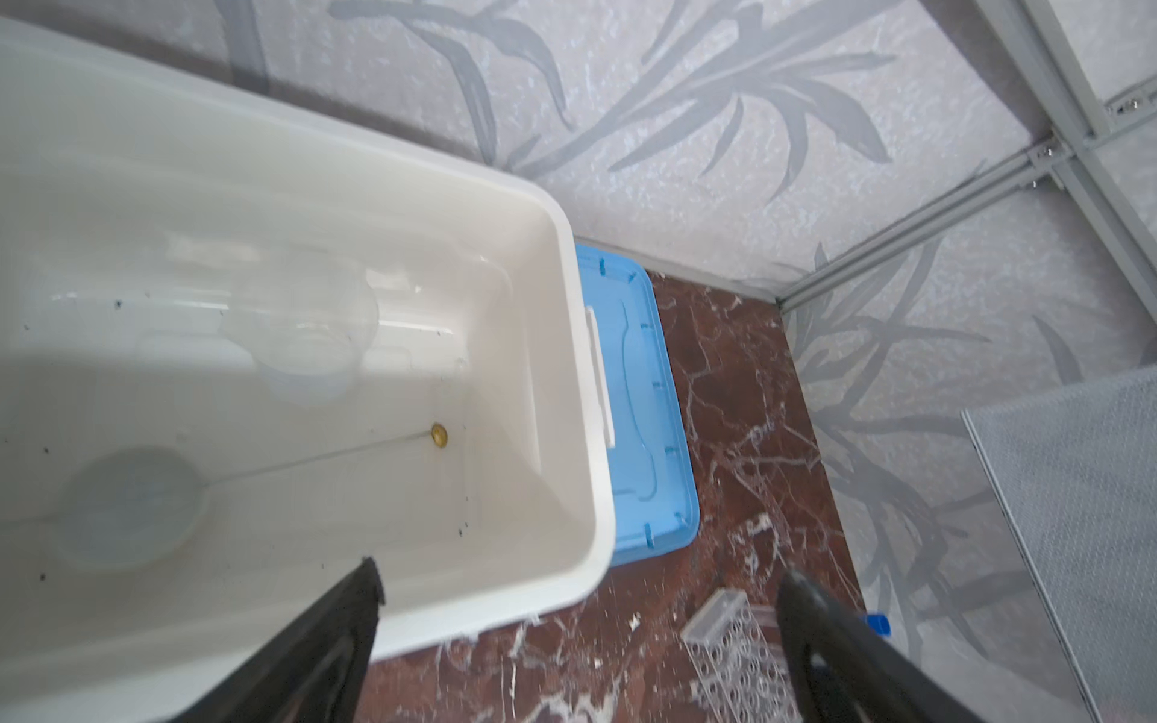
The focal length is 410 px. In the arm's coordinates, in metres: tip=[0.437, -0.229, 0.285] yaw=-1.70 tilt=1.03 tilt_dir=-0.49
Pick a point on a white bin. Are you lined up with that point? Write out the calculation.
White bin: pixel (166, 179)
Spot straight below the gripper: (450, 589)
Gap right in the image ≈ -0.163 m
Gap up in the image ≈ 0.186 m
Image right, in the arm's axes = (cos(yaw), sin(yaw)) = (cos(-1.70), sin(-1.70)) = (-0.129, -0.992)
Image up, in the arm's axes = (-sin(yaw), cos(yaw)) = (0.992, -0.129)
Move = gap right * image right + gap up * image up = -0.163 * (-0.129, -0.992) + 0.186 * (0.992, -0.129) = (0.206, 0.138) m
New position = tip + move = (0.437, -0.229) + (0.206, 0.138) = (0.643, -0.091) m
Distance to move = sqrt(0.206^2 + 0.138^2) = 0.248 m
Lined up (within 0.02 m)? 0.248 >= 0.02, so no
